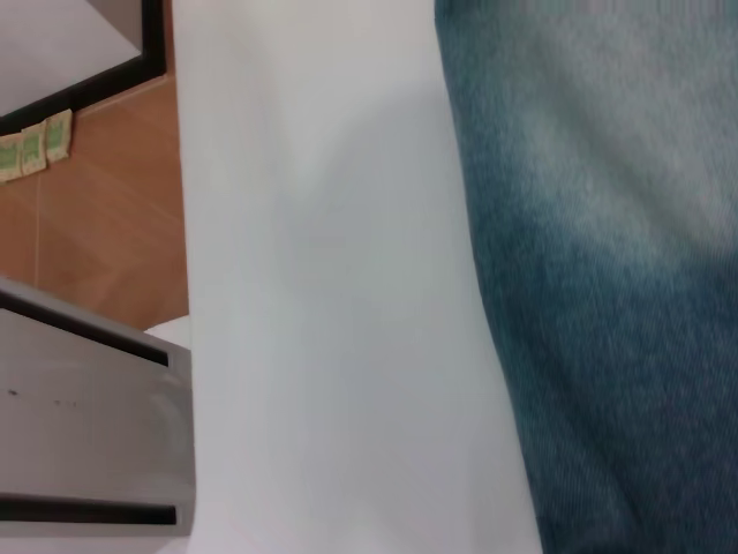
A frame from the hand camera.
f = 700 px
Where in the image do you see a grey cabinet, and how far from the camera (in m)? Write "missing" for anything that's not in the picture. (x=82, y=427), 0.562 metres
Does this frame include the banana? No.
Distance from camera: which is greater, the spot at pixel (x=36, y=35) or the spot at pixel (x=388, y=458)? Answer in a sentence. Between the spot at pixel (x=36, y=35) and the spot at pixel (x=388, y=458), the object deeper in the scene is the spot at pixel (x=36, y=35).
